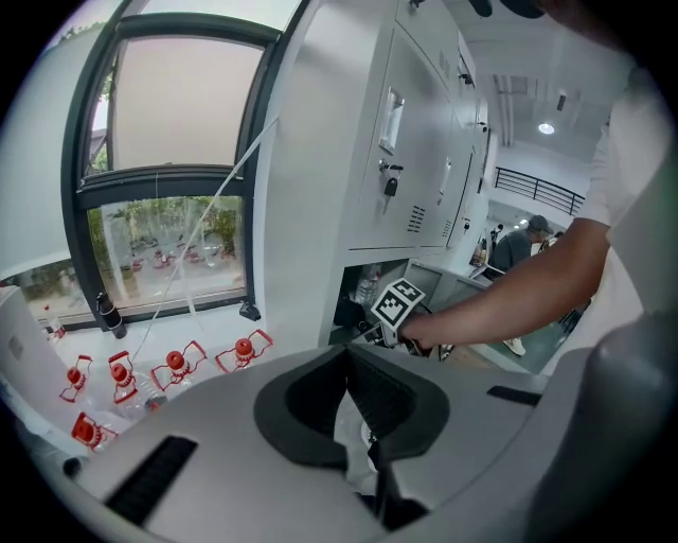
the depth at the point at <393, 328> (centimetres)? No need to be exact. 29 cm
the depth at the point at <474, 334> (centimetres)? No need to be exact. 22 cm
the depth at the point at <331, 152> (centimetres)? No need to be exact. 22 cm
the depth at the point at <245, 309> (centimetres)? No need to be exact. 85 cm
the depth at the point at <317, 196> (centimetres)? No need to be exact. 26 cm
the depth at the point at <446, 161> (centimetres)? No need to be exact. 36 cm
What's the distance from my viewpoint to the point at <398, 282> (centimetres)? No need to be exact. 32 cm
